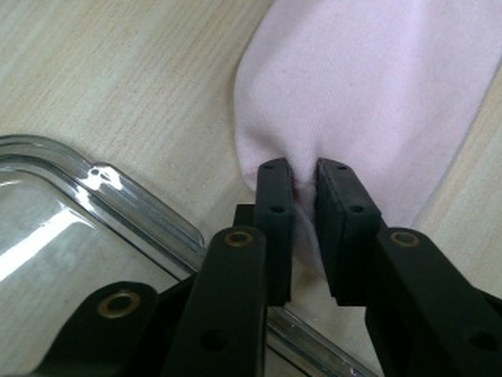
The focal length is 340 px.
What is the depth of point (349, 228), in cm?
7.5
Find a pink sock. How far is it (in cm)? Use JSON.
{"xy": [366, 74], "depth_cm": 10.3}
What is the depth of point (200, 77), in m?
0.117
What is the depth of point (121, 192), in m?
0.111
